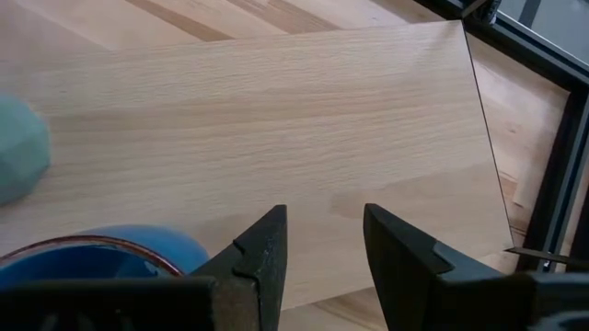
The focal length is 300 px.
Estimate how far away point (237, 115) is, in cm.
21.4
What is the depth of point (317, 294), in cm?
21.3
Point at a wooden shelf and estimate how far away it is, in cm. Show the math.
Position in the image: (277, 120)
Endpoints: (27, 197), (490, 151)
Apparent size = sqrt((490 - 27)**2 + (197 - 151)**2) = 465 px
True size ~ 34.2 cm
Depth = focal length * true size / apparent size = 300 * 34.2 / 465 = 22.1 cm
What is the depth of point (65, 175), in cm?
19.0
